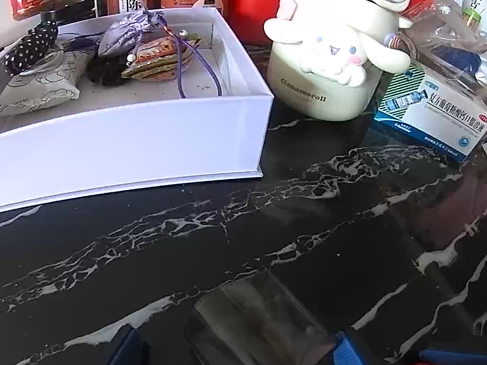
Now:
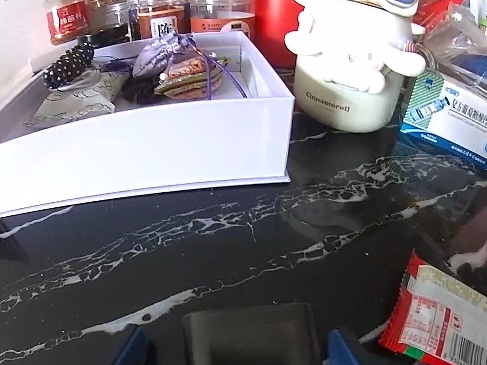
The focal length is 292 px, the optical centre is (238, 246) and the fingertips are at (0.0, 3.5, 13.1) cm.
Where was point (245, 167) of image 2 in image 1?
[218, 163]
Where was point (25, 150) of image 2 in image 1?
out of view
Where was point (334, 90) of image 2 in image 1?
[311, 81]
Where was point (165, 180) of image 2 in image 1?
[135, 177]
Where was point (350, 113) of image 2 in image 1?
[326, 103]
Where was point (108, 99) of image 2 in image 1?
[73, 83]
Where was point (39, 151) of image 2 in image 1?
[4, 154]
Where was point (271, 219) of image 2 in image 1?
[244, 218]
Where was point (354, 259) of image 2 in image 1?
[326, 260]
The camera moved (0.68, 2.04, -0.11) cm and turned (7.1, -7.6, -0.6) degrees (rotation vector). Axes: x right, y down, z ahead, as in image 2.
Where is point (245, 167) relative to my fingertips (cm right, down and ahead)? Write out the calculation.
Same point in image 1: (218, 163)
Lens distortion: small
With the camera's turn undone = (218, 163) rotated by (-7.1, 7.6, 0.6) degrees = (258, 201)
Disparity in y = 201 - 167 = 34 px
Pixels from centre = 201 - 246 = -45 px
Depth = (focal length * move down - pixels from centre * move ahead) / disparity = (292 * 2.04 - (-45) * (-0.11)) / 34 = (595.68 - 4.95) / 34 = 590.73 / 34 = 17.4 cm
Right of the camera = (x - centre x) * depth / focal length = (245 - 238) * 17.4 / 292 = 0.4 cm
Down from the camera = (y - centre y) * depth / focal length = (167 - 246) * 17.4 / 292 = -4.7 cm
Offset = (right, down, depth) - fingertips = (0.4, -4.7, 17.4) - (0.0, 3.5, 13.1) = (0.4, -8.2, 4.3) cm
Between the fingers? no
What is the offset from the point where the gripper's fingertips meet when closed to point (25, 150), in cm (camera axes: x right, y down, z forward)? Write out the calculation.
Same point in image 1: out of view, so can't triangulate
Depth ≈ 13.6 cm
Right of the camera ≈ -13.0 cm
Down from the camera ≈ -5.9 cm
Offset = (right, down, depth) - fingertips = (-13.0, -5.9, 13.6) - (0.0, 3.5, 13.1) = (-13.0, -9.4, 0.5) cm
Between the fingers? no
